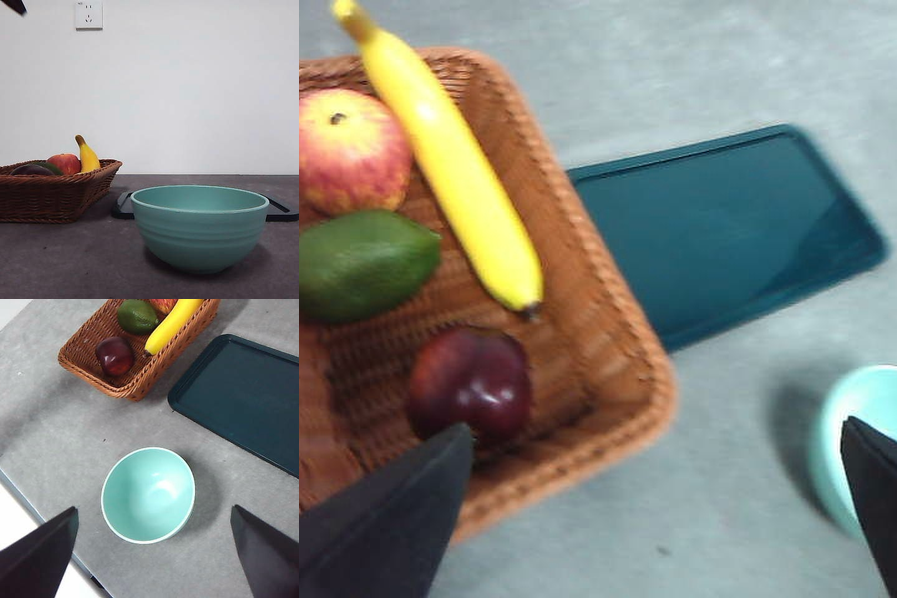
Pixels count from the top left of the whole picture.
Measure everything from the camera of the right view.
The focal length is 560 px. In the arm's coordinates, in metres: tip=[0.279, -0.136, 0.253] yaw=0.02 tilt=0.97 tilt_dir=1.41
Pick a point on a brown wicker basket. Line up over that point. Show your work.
Brown wicker basket: at (611, 336)
Spot straight below the gripper: (557, 581)
Offset right in the picture ~ 0.013 m
Offset up in the picture ~ 0.124 m
Picture right, in the arm's axes = (cos(yaw), sin(yaw)) = (cos(0.02), sin(0.02)) = (1.000, 0.020)
Picture up, in the arm's axes = (-sin(yaw), cos(yaw)) = (-0.020, 1.000)
Move = offset right * picture right + offset up * picture up = 0.013 * (1.000, 0.020) + 0.124 * (-0.020, 1.000) = (0.011, 0.124) m
New position = tip + move = (0.279, -0.136) + (0.011, 0.124) = (0.290, -0.012) m
Length of the move = sqrt(0.011**2 + 0.124**2) = 0.124 m
Already lined up (within 0.02 m)? 0.124 >= 0.02, so no
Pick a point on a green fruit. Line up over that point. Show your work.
Green fruit: at (356, 263)
Spot straight below the gripper: (557, 581)
Offset right in the picture ~ -0.126 m
Offset up in the picture ~ 0.140 m
Picture right, in the arm's axes = (cos(yaw), sin(yaw)) = (cos(0.02), sin(0.02)) = (1.000, 0.020)
Picture up, in the arm's axes = (-sin(yaw), cos(yaw)) = (-0.020, 1.000)
Move = offset right * picture right + offset up * picture up = -0.126 * (1.000, 0.020) + 0.140 * (-0.020, 1.000) = (-0.129, 0.137) m
New position = tip + move = (0.279, -0.136) + (-0.129, 0.137) = (0.150, 0.001) m
Length of the move = sqrt((-0.129)**2 + 0.137**2) = 0.188 m
Already lined up (within 0.02 m)? 0.188 >= 0.02, so no
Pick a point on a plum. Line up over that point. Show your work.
Plum: at (471, 381)
Spot straight below the gripper: (557, 581)
Offset right in the picture ~ -0.057 m
Offset up in the picture ~ 0.080 m
Picture right, in the arm's axes = (cos(yaw), sin(yaw)) = (cos(0.02), sin(0.02)) = (1.000, 0.020)
Picture up, in the arm's axes = (-sin(yaw), cos(yaw)) = (-0.020, 1.000)
Move = offset right * picture right + offset up * picture up = -0.057 * (1.000, 0.020) + 0.080 * (-0.020, 1.000) = (-0.059, 0.079) m
New position = tip + move = (0.279, -0.136) + (-0.059, 0.079) = (0.220, -0.057) m
Length of the move = sqrt((-0.059)**2 + 0.079**2) = 0.099 m
Already lined up (within 0.02 m)? 0.099 >= 0.02, so no
